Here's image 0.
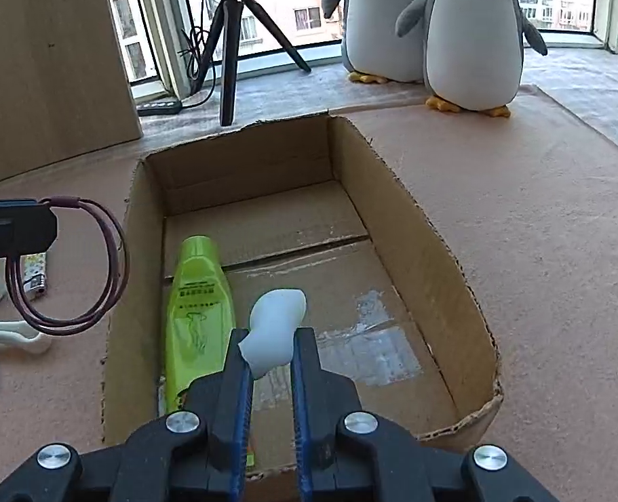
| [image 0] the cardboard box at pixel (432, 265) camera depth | 223 mm |
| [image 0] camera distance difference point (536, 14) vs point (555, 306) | 407 mm |
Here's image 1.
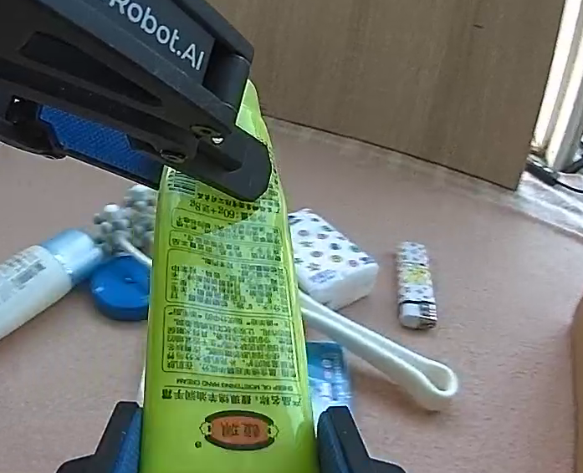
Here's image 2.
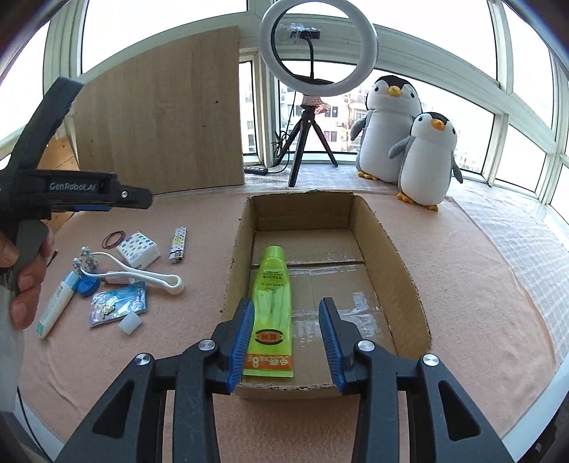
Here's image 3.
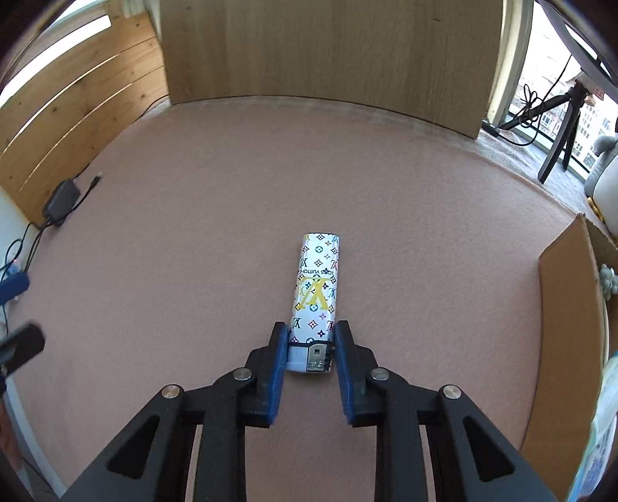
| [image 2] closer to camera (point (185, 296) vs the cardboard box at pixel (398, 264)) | the cardboard box at pixel (398, 264) |
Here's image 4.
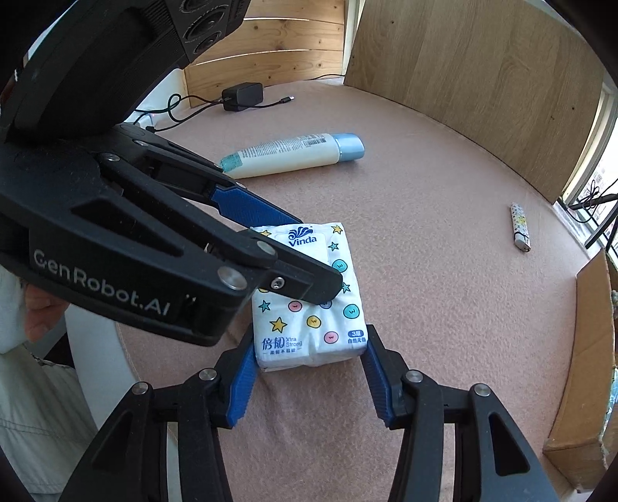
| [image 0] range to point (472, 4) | 363 mm |
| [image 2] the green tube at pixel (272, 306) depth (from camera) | 222 mm |
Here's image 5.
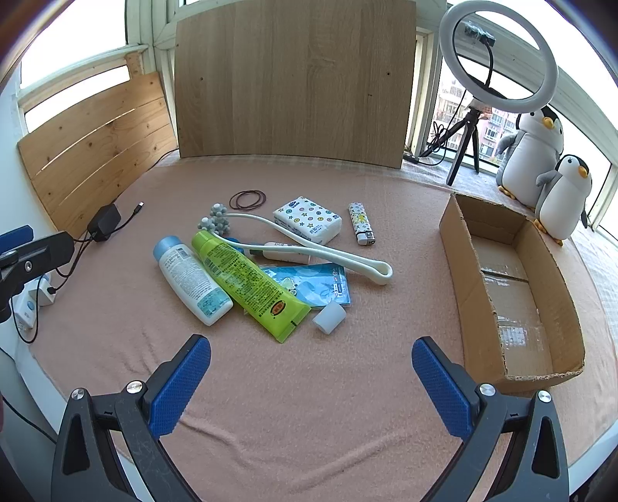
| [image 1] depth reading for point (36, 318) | 284 mm |
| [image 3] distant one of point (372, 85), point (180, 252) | point (372, 85) |
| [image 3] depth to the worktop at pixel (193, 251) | 150 mm |
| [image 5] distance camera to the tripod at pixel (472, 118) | 358 mm |
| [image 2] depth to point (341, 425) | 142 mm |
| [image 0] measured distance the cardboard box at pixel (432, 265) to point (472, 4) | 320 mm |
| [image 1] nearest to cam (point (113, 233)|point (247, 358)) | point (247, 358) |
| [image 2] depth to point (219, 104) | 401 mm |
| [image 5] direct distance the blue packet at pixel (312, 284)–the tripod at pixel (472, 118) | 511 mm |
